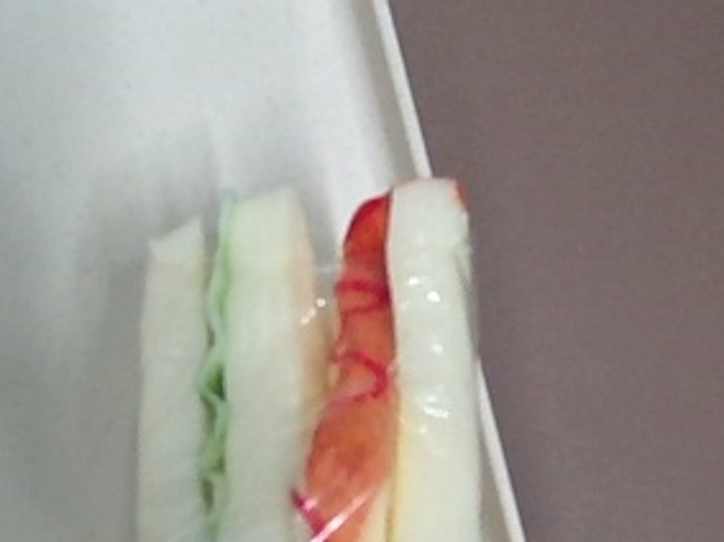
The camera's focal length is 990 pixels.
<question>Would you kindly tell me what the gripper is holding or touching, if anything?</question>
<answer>No gripper is visible in the photo, and nothing is seen being held.</answer>
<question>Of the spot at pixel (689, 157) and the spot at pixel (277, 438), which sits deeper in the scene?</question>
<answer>the spot at pixel (689, 157)</answer>
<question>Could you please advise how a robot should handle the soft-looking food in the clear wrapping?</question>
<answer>Please grip it gently from the sides so that the soft layers are not crushed.</answer>
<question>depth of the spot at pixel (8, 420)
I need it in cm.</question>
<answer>around 20.0cm</answer>
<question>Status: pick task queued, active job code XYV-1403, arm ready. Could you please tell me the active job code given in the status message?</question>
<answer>The active job code is XYV-1403.</answer>
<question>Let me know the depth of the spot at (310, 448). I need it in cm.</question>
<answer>around 12.5cm</answer>
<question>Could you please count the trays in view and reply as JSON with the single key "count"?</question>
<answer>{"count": 1}</answer>
